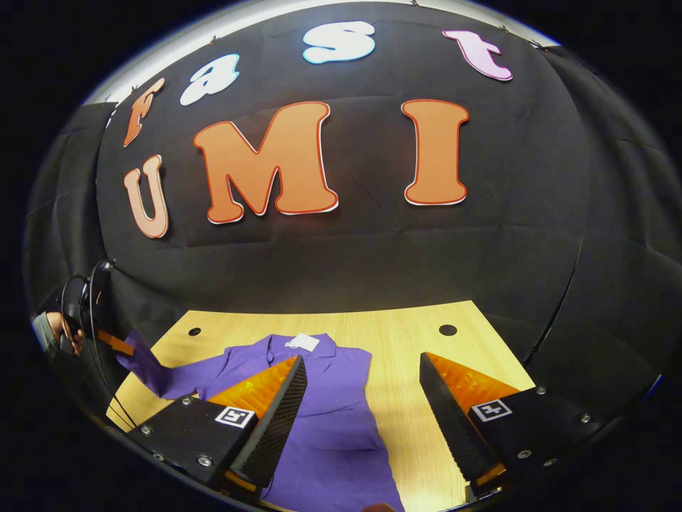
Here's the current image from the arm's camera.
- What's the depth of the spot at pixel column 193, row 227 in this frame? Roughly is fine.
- That's 58 cm.
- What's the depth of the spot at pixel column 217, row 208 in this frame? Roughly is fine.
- That's 54 cm.
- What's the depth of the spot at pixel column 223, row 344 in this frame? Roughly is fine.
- That's 61 cm.
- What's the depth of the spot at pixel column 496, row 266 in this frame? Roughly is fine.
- That's 61 cm.
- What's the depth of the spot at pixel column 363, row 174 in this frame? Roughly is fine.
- That's 48 cm.
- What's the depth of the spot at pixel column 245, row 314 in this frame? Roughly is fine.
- That's 78 cm.
